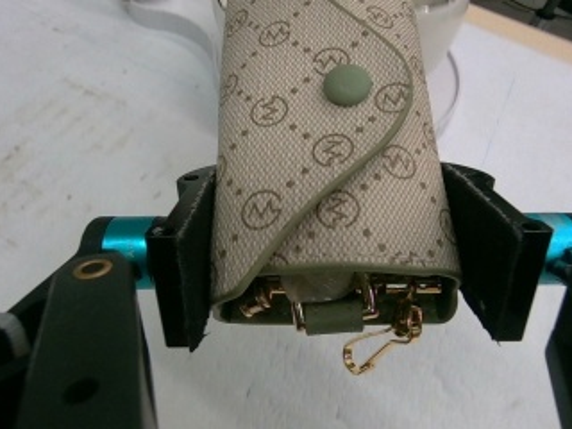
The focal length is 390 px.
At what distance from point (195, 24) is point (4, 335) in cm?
25.6

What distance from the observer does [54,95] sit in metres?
0.241

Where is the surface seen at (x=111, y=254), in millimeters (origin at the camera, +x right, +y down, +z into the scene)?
(-34, 8, 78)

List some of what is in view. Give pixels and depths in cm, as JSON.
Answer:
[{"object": "pouch", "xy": [328, 151], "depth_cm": 9.4}]

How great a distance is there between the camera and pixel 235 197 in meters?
0.096

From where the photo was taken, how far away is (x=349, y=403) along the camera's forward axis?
0.516 feet

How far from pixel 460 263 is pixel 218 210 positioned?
0.061 metres

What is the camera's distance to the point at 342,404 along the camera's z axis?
157mm

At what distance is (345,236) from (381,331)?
0.093 meters

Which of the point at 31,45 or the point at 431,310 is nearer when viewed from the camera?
the point at 431,310

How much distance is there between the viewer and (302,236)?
8.9cm

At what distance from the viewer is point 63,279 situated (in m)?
0.070

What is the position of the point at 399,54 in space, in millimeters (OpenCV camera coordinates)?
(31, -43, 104)

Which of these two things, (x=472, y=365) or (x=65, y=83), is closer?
(x=472, y=365)

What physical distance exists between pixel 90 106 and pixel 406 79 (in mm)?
206

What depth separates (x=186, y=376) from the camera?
15.9cm

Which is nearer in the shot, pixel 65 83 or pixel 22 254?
pixel 22 254

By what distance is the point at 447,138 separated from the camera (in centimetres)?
24.7
